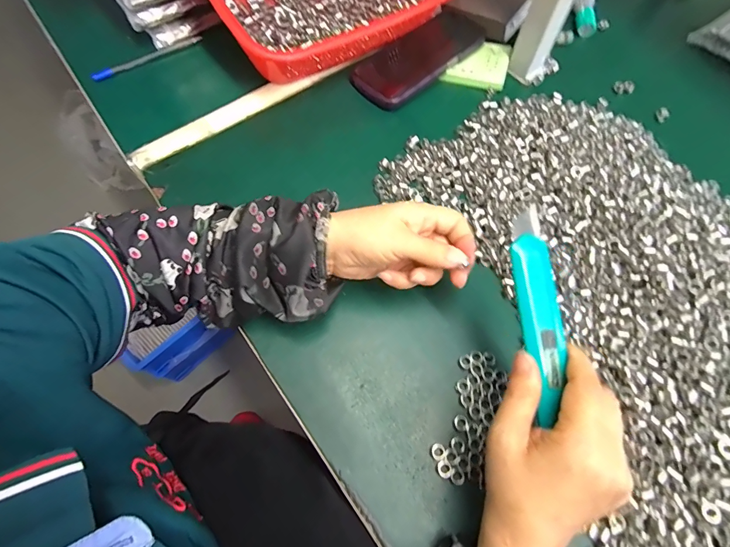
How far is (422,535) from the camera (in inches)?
10.93

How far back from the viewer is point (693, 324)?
315 mm

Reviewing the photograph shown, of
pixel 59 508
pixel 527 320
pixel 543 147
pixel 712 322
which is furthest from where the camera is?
pixel 543 147

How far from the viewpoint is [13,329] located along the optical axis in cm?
21.0

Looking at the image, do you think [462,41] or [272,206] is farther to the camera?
[462,41]

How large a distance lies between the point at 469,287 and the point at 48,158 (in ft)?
5.89

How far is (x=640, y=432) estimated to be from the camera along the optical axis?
29.4 cm

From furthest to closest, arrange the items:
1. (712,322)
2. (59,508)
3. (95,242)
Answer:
(712,322)
(95,242)
(59,508)

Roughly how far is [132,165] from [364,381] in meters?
0.34

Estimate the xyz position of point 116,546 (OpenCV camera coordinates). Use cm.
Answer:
(-12.2, 13.4, 18.6)

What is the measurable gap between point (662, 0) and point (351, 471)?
76.5 centimetres

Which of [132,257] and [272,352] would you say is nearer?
[132,257]

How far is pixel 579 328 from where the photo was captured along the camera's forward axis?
0.33 metres

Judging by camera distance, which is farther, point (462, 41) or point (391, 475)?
point (462, 41)

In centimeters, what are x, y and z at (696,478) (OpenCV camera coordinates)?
(23.9, 14.8, 27.4)

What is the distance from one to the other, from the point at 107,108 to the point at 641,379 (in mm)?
674

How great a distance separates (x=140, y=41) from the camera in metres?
0.49

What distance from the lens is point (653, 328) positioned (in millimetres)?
319

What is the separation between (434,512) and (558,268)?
0.750 feet

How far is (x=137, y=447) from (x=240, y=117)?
13.91 inches

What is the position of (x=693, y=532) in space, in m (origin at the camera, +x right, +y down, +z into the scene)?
(0.224, 0.177, 0.259)

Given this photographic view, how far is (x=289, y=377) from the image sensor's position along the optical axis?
318 millimetres

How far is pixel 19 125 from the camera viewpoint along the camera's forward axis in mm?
1497
